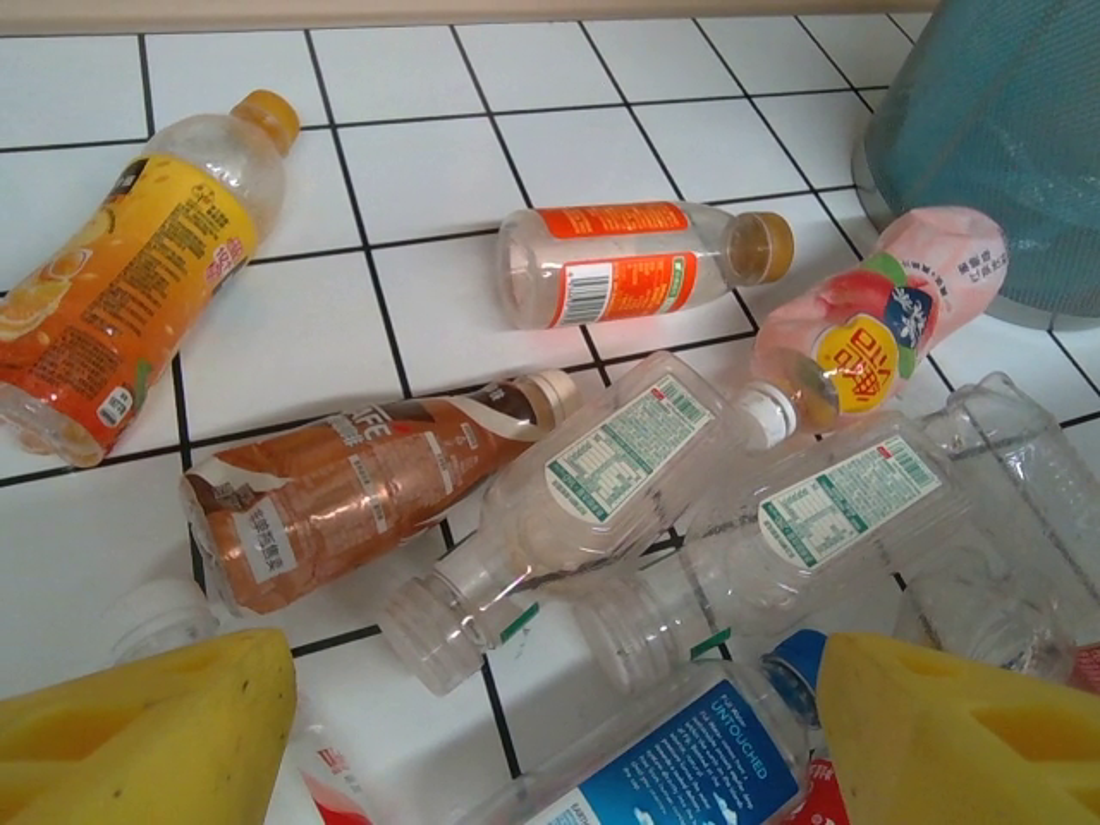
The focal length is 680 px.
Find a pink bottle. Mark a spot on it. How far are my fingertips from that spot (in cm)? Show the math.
Where the fingertips would meet: at (556, 664), depth ≈ 9.4 cm
Pink bottle: at (846, 344), depth ≈ 30.5 cm
Forward = object depth − fingertip depth = 30.5 − 9.4 = 21.1 cm
Right of the fingertips ≈ 13.3 cm
Down from the fingertips ≈ -6.6 cm
Total distance = √(forward² + right² + down²) = √(21.1² + 13.3² + (-6.6)²) = 25.8 cm
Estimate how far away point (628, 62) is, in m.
0.496
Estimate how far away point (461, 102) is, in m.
0.442
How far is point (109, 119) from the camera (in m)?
0.383
